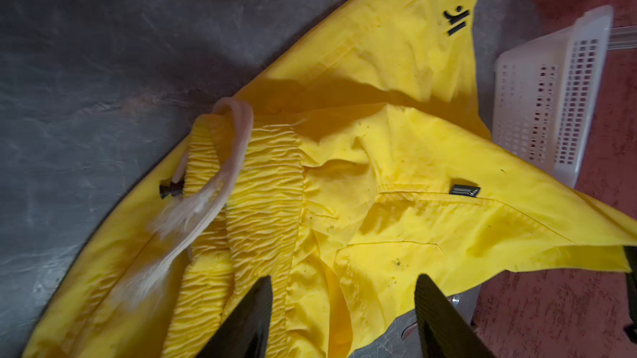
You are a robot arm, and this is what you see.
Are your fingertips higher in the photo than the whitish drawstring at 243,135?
no
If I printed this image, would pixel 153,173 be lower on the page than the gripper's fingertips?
no
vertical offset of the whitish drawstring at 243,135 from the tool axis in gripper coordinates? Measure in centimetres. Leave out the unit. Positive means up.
3.8
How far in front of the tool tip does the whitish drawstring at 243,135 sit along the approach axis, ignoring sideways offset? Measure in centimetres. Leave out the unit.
5.6
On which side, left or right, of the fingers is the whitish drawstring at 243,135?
left
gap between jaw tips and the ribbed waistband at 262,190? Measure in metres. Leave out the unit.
0.075
